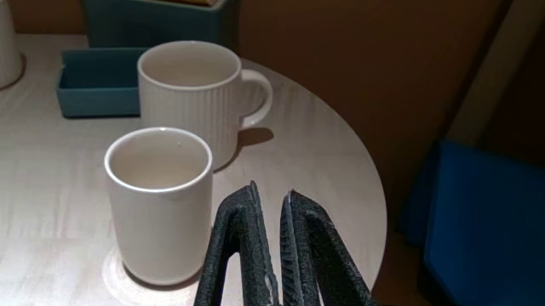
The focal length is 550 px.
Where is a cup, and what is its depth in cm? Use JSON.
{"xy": [192, 75], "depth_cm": 51.5}
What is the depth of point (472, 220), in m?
0.723
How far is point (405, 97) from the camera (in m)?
0.815
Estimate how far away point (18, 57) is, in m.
0.628
